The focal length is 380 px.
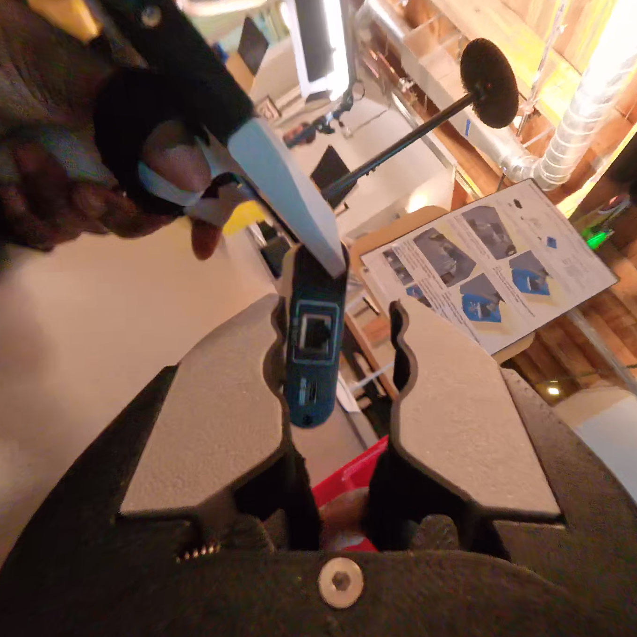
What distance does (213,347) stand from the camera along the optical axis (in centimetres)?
10.2

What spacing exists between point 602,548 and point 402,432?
3.6 cm

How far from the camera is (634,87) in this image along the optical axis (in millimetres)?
2630

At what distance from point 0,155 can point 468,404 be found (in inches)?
7.14

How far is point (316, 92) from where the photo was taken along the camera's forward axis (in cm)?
89.8

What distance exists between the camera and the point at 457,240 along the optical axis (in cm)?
72.7

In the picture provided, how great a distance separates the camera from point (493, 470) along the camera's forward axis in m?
0.067

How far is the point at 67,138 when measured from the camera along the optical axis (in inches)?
5.61

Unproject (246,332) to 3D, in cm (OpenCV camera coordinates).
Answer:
(-2.0, 0.4, 10.7)

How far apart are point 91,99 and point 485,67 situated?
2.056 metres

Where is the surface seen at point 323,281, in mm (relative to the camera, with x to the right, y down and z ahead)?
(2, -14, 143)

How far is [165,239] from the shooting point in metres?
0.339

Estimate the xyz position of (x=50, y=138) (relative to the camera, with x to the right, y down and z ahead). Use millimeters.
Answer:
(-96, -65, 143)

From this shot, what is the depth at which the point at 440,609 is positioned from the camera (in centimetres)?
4.6

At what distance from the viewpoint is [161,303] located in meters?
0.264

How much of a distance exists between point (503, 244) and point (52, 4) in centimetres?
74.5
